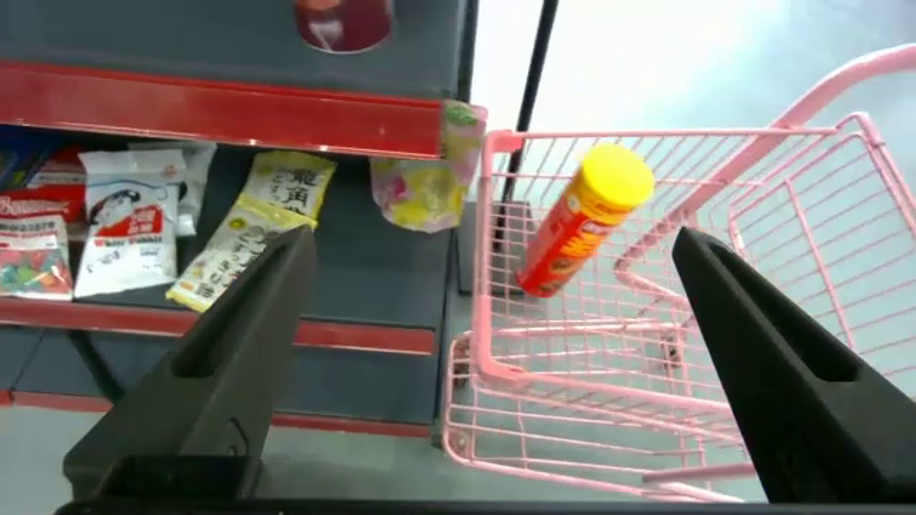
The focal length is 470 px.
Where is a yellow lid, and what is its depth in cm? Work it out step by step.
Location: (619, 178)
Opposite edges: (588, 151), (647, 199)
Size in the image = sqrt((647 - 588)**2 + (199 - 151)**2) = 76 px
Actual size ~ 6.9 cm
Distance = focal length * actual size / size in the image = 470 * 6.9 / 76 = 42.7 cm
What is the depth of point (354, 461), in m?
1.041
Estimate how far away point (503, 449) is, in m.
1.053
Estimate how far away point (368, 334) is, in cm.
66.8
